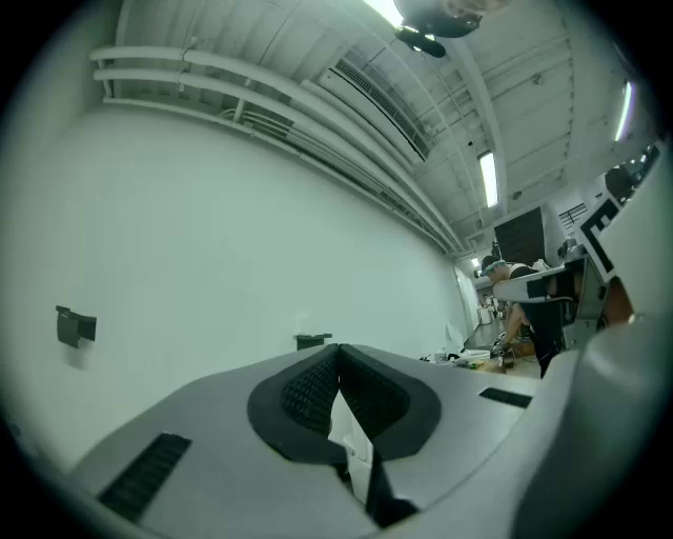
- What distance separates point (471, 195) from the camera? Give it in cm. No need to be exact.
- Approx. 246 centimetres.
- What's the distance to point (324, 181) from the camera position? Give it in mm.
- Approx. 1568 millimetres.
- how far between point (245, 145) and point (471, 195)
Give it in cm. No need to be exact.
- Approx. 377 centimetres.
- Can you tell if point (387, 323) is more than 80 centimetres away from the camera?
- Yes.
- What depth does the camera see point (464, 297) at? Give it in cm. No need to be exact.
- Approx. 453 centimetres.
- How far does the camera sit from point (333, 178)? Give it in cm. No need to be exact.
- Approx. 170 centimetres.
